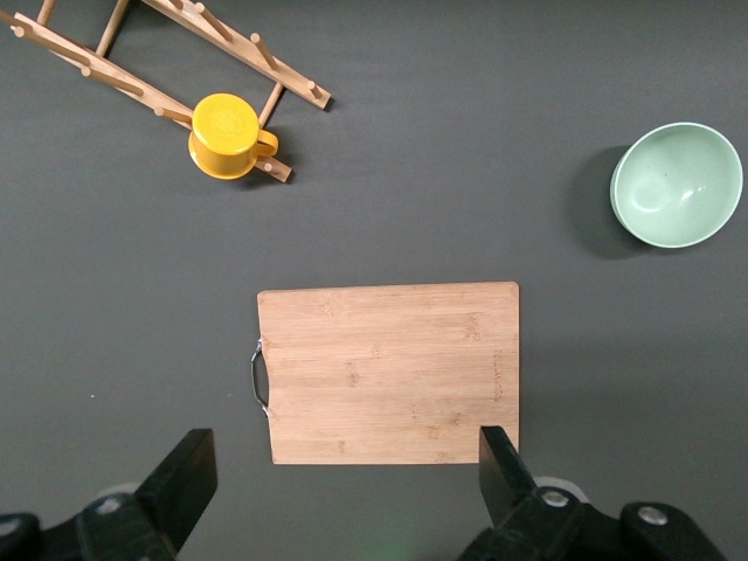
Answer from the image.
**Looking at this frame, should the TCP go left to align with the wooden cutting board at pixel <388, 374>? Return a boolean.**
False

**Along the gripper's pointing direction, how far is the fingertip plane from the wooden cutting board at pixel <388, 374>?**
16.4 inches.

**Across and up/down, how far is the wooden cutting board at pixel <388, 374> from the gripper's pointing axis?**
Right by 0.9 inches, then down by 3.5 inches.

